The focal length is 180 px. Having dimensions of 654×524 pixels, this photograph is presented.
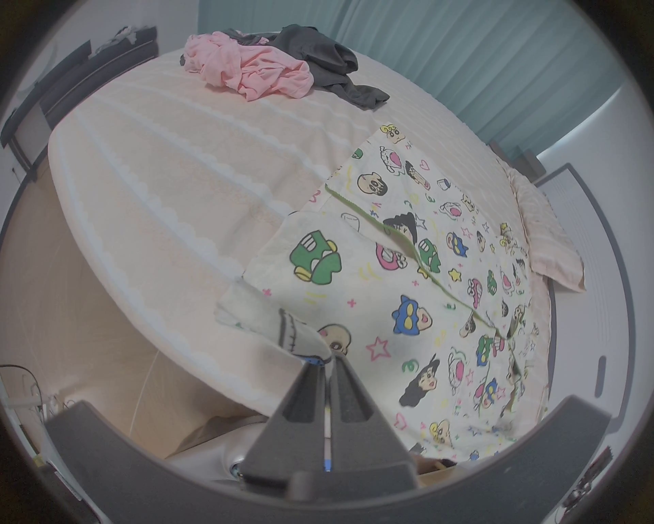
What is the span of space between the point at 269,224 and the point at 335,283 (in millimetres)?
83

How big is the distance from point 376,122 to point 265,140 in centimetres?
23.6

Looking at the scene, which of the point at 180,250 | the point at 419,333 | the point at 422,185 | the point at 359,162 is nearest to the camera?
the point at 180,250

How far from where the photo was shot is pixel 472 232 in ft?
0.89

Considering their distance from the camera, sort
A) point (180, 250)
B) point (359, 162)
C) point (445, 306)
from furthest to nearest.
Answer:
point (359, 162)
point (445, 306)
point (180, 250)

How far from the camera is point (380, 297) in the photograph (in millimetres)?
163

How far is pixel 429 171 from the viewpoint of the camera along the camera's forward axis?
28.2 centimetres

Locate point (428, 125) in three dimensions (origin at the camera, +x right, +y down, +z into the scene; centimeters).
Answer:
(30.7, -41.2, 40.2)

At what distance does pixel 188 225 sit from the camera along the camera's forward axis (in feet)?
0.45

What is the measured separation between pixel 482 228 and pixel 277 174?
0.40 metres

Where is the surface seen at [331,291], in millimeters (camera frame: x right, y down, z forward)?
(4, 25, 151)

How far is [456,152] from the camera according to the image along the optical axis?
15.70 inches

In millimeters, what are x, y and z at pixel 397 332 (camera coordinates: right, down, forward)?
(69, 69, 159)

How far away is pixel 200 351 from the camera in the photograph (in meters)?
0.11

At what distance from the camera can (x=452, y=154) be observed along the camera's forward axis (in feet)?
1.23

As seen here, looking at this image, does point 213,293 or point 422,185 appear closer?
point 213,293

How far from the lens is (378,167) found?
0.23 m

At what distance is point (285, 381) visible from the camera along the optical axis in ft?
0.41

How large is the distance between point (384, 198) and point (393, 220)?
38 millimetres

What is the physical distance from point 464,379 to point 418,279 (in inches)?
6.33

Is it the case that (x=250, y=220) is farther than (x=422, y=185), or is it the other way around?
(x=422, y=185)
